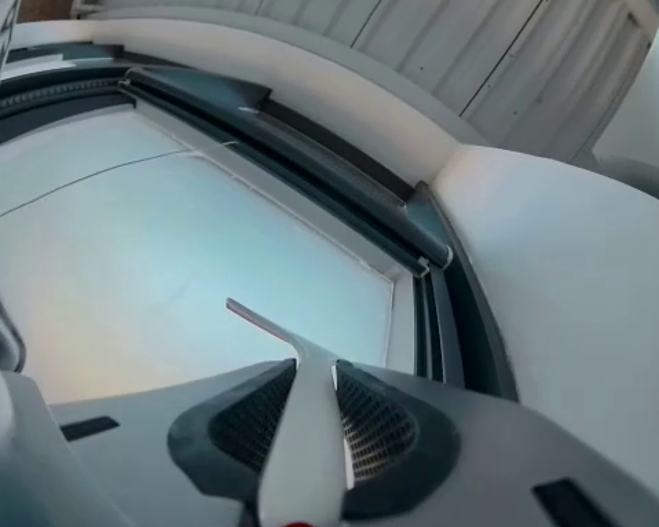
(1) What's the extra depth of the point at (414, 311) beyond the point at (191, 233) in cm?
Solution: Something like 4.0 cm.
(2) Please report the distance between the lens and the point at (394, 314). Report lengths in cm.
Solution: Looks like 31.2 cm.
(3) How far into the scene is the point at (212, 92), counting from the camera in cm?
Solution: About 56.5 cm.
(4) How far away from the viewer does the point at (285, 74) sit in cm?
Solution: Somewhere near 79.0 cm.
(5) Along the viewing direction, how far away is the point at (242, 105) in cm?
Solution: Estimated at 74.6 cm.
